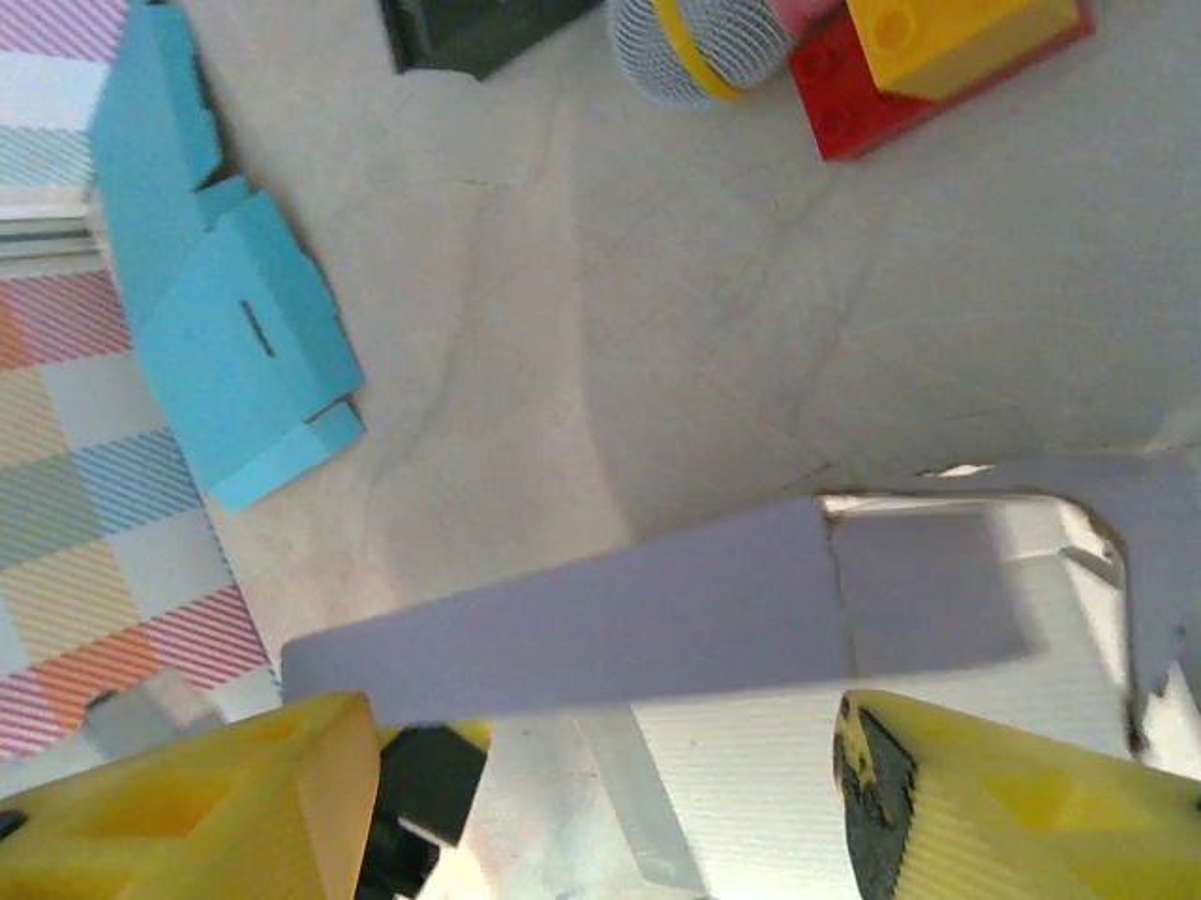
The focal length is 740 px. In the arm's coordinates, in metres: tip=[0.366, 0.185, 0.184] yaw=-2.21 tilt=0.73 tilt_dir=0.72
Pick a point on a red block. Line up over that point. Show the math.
Red block: pixel (852, 117)
Spot straight below the gripper: (778, 595)
Offset right in the picture ≈ -0.039 m (as if seen from straight overhead; perspective puts the point's pixel right of the landing spot)
Offset up in the picture ≈ 0.086 m
Picture right, in the arm's axes = (cos(yaw), sin(yaw)) = (cos(-2.21), sin(-2.21)) = (-0.597, -0.803)
Picture up, in the arm's axes = (-sin(yaw), cos(yaw)) = (0.803, -0.597)
Move = offset right * picture right + offset up * picture up = -0.039 * (-0.597, -0.803) + 0.086 * (0.803, -0.597) = (0.092, -0.020) m
New position = tip + move = (0.366, 0.185) + (0.092, -0.020) = (0.458, 0.165) m
Distance to move = sqrt(0.092^2 + (-0.020)^2) = 0.094 m
Already lined up (within 0.02 m)? 0.094 >= 0.02, so no
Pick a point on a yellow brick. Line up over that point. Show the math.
Yellow brick: pixel (927, 47)
Spot straight below the gripper: (778, 595)
Offset right in the picture ≈ -0.008 m (as if seen from straight overhead; perspective puts the point's pixel right of the landing spot)
Offset up in the picture ≈ 0.093 m
Picture right, in the arm's axes = (cos(yaw), sin(yaw)) = (cos(-2.21), sin(-2.21)) = (-0.597, -0.803)
Picture up, in the arm's axes = (-sin(yaw), cos(yaw)) = (0.803, -0.597)
Move = offset right * picture right + offset up * picture up = -0.008 * (-0.597, -0.803) + 0.093 * (0.803, -0.597) = (0.079, -0.049) m
New position = tip + move = (0.366, 0.185) + (0.079, -0.049) = (0.445, 0.136) m
Distance to move = sqrt(0.079^2 + (-0.049)^2) = 0.093 m
Already lined up (within 0.02 m)? 0.093 >= 0.02, so no
